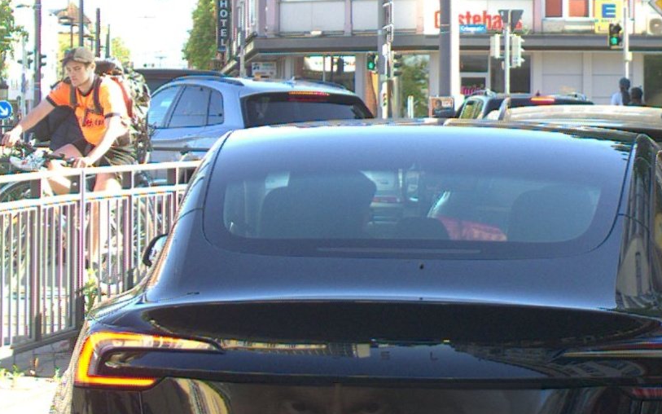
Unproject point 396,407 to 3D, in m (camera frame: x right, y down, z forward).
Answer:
(0.15, 0.46, 6.39)

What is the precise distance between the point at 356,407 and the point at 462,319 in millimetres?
318

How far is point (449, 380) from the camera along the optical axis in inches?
250

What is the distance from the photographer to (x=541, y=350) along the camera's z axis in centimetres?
637

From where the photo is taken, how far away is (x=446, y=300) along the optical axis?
641 cm

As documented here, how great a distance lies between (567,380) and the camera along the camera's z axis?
6381 millimetres

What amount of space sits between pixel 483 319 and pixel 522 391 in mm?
188

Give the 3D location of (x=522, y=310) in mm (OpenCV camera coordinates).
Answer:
(440, 237, 6423)

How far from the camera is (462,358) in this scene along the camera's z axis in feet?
21.0

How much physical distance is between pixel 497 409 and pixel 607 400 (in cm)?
25

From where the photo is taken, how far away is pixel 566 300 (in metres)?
6.43

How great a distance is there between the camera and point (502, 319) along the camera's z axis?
252 inches

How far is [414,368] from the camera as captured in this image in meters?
6.32

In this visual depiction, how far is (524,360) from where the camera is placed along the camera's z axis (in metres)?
6.42

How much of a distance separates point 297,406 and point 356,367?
0.55 feet

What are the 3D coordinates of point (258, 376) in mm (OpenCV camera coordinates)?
(-167, 387, 6420)
